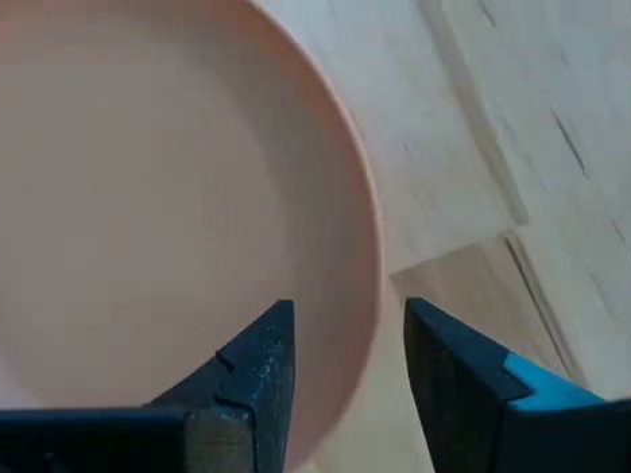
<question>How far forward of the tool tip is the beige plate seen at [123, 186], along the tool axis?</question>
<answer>About 6 centimeters, forward only.</answer>
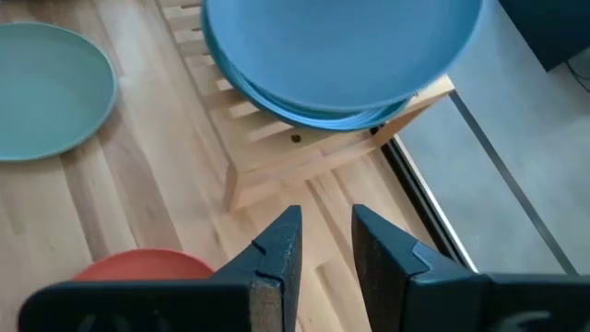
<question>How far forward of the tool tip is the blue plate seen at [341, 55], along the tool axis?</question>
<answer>About 15 centimeters, forward only.</answer>
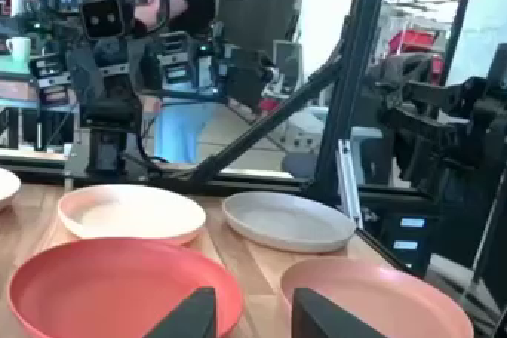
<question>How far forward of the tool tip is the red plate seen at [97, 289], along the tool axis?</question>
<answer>About 30 centimeters, forward only.</answer>
